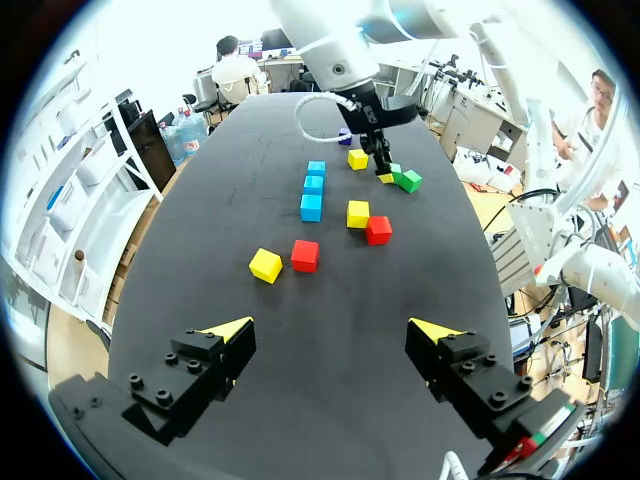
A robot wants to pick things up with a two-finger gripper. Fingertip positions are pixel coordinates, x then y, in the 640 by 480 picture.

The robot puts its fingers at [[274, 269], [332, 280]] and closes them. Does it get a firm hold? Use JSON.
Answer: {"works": false, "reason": "blocked"}

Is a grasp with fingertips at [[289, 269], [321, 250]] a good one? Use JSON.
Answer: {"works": true}

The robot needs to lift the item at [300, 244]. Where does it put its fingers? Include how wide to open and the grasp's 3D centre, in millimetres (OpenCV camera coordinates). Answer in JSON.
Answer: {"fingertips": [[286, 257], [325, 262]], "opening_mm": 54, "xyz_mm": [-32, 20, 287]}

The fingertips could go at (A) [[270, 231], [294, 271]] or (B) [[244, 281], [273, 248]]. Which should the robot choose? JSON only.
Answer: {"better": "B", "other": "slips"}

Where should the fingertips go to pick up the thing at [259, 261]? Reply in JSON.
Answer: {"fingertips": [[253, 291], [276, 246]]}

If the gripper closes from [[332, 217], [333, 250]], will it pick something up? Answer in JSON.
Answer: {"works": false, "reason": "misses"}

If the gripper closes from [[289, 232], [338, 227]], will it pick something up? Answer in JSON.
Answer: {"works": false, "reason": "misses"}

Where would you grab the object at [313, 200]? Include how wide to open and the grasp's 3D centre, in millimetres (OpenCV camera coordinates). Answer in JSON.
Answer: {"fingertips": [[295, 211], [327, 212]], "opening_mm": 50, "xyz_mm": [-29, -53, 333]}

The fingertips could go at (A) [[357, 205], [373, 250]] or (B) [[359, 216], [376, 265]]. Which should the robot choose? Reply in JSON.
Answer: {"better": "A", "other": "finger_hits_object"}

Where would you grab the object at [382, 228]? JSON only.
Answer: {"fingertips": [[342, 212], [391, 241]]}

